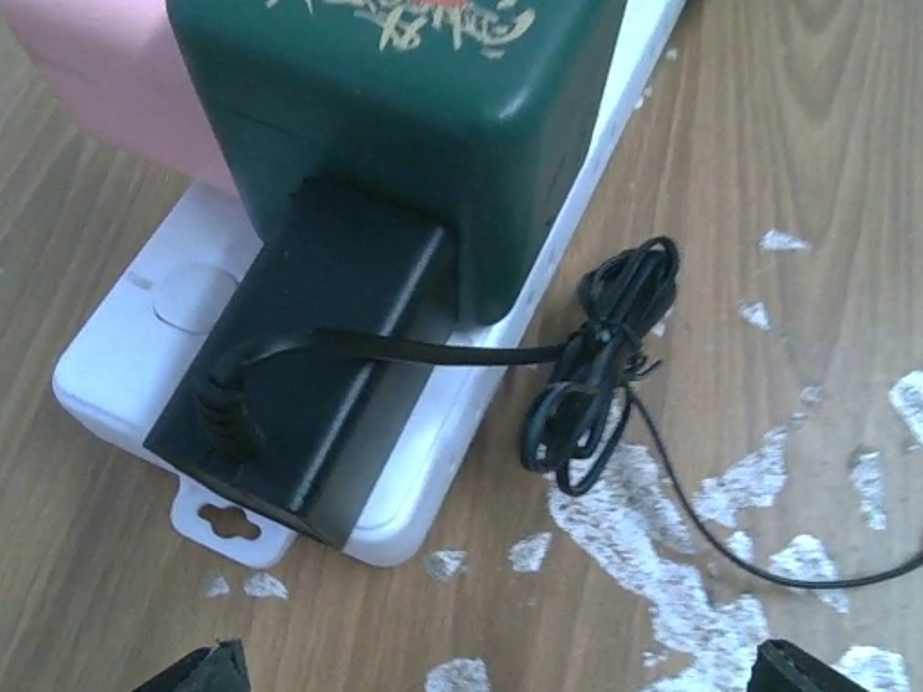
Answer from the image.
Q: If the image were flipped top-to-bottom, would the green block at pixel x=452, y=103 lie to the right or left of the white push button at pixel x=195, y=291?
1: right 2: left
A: 1
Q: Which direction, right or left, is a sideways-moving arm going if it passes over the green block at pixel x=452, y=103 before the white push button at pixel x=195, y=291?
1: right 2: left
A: 2
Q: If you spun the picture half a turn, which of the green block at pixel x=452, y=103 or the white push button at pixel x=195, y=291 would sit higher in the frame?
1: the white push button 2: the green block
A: 1
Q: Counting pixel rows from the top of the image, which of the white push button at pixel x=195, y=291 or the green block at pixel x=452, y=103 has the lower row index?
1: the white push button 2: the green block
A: 2
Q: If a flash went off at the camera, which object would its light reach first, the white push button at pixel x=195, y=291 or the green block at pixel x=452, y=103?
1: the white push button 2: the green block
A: 2
